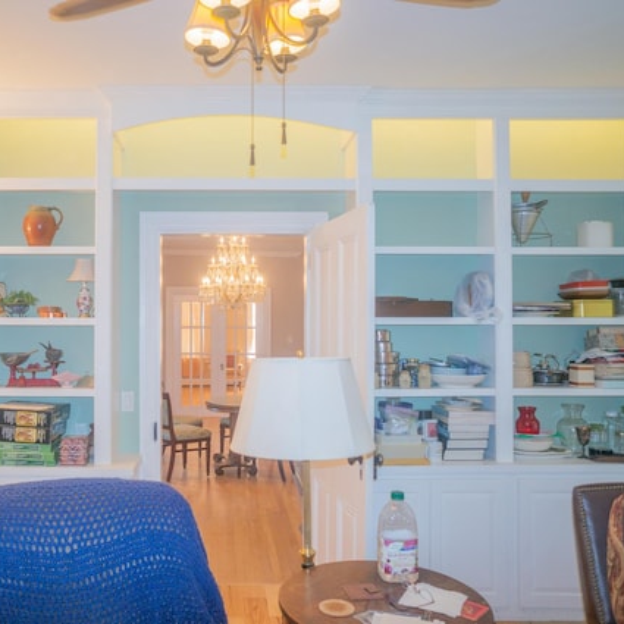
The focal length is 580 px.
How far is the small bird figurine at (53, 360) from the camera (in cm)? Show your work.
Edge pixels: (48, 341), (56, 374)
Real size ≈ 18.4 cm
Size in the image = √((56 − 48)² + (374 − 341)²) = 34 px
Distance = focal length × real size ÷ size in the image = 580 × 18.4 ÷ 34 = 313.9 cm
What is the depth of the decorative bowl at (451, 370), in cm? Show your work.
Edge pixels: (430, 370), (466, 371)
Real size ≈ 18.6 cm
Size in the image = √((466 − 430)² + (371 − 370)²) = 36 px
Distance = focal length × real size ÷ size in the image = 580 × 18.6 ÷ 36 = 299.7 cm
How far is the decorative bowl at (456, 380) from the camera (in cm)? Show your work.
Edge pixels: (432, 378), (485, 378)
Real size ≈ 27.2 cm
Size in the image = 485 − 432 = 53 px
Distance = focal length × real size ÷ size in the image = 580 × 27.2 ÷ 53 = 297.7 cm
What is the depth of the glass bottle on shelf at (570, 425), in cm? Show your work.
Edge pixels: (582, 403), (570, 452)
Real size ≈ 26.4 cm
Size in the image = √((582 − 570)² + (452 − 403)²) = 50 px
Distance = focal length × real size ÷ size in the image = 580 × 26.4 ÷ 50 = 306.2 cm
